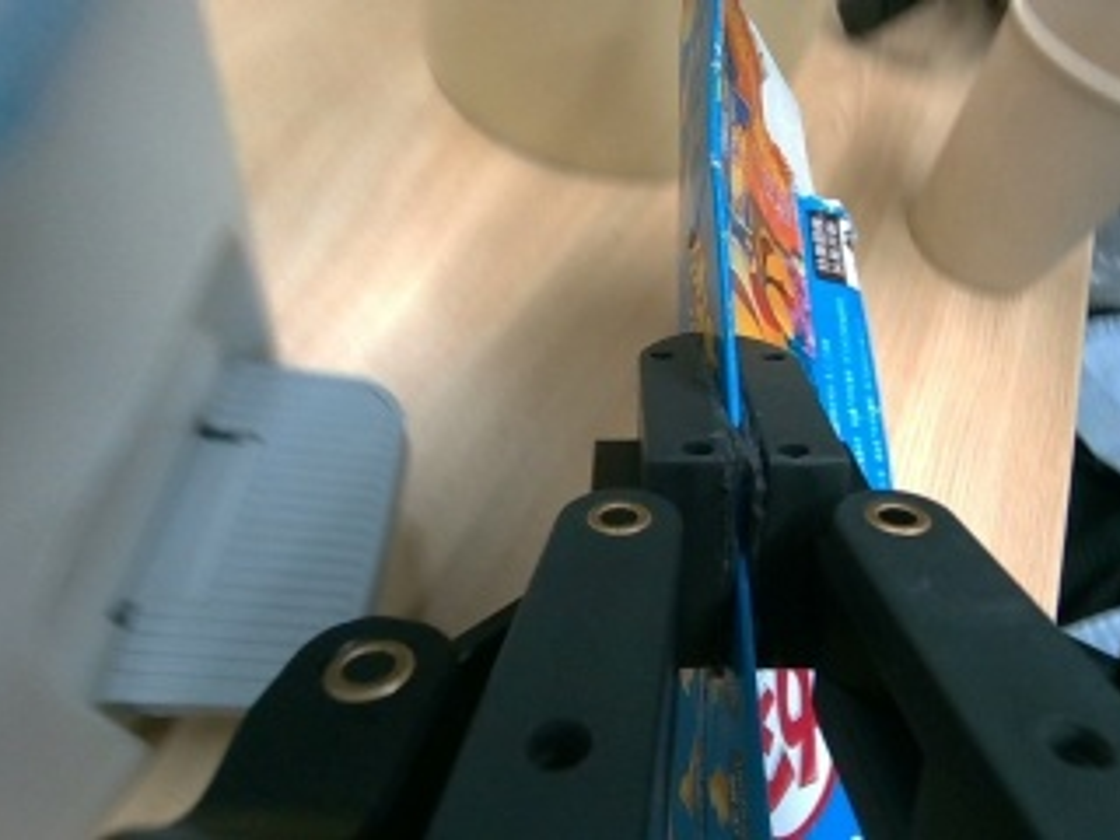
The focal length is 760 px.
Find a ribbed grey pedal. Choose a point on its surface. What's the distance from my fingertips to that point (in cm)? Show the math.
Where the fingertips would meet: at (726, 433), depth ≈ 11.2 cm
Ribbed grey pedal: at (246, 526), depth ≈ 13.8 cm
Ahead = object depth - fingertip depth = 13.8 - 11.2 = 2.6 cm
Right of the fingertips ≈ -8.5 cm
Down from the fingertips ≈ 1.7 cm
Straight-line distance = √(ahead² + right² + down²) = √(2.6² + (-8.5)² + 1.7²) = 9.0 cm
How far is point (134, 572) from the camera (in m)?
0.13
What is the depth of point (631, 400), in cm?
21.1
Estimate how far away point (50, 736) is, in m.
0.11
